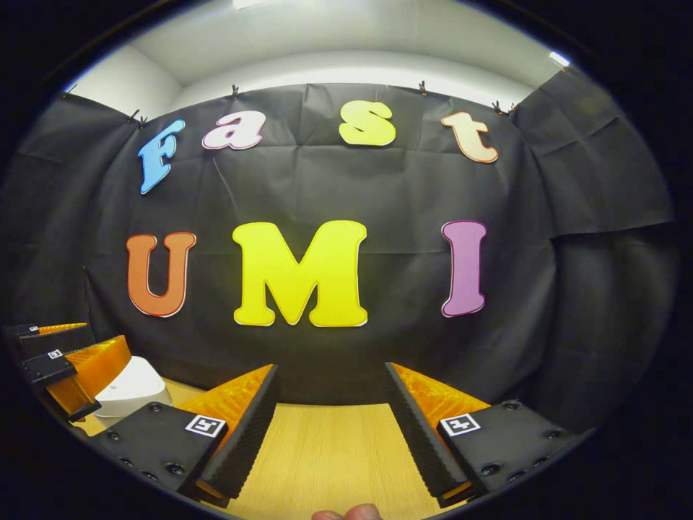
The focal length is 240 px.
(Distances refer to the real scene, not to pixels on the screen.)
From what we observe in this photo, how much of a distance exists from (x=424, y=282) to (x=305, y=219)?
0.367 m

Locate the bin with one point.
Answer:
(133, 386)

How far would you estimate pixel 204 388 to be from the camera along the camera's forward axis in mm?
558

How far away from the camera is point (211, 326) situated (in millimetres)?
551

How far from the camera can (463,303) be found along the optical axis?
59.4 centimetres

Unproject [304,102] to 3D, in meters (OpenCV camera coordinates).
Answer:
(-0.140, -0.648, 0.637)

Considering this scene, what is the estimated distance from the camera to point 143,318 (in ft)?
1.708

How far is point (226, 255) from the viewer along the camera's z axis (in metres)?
0.571

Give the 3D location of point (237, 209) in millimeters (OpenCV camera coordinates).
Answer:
(-304, -166, 586)

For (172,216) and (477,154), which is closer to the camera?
(172,216)

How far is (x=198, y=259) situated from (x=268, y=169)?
36.1 centimetres

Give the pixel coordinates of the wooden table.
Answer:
(324,455)

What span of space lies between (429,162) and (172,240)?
85.7cm

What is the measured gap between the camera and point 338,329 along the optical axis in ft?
1.860

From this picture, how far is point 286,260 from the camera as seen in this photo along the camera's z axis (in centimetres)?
57.2

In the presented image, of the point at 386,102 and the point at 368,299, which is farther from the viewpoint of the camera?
the point at 386,102

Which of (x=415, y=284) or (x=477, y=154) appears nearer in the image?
(x=415, y=284)

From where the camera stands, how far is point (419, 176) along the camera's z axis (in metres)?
0.639

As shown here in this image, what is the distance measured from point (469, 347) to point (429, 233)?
1.391 ft
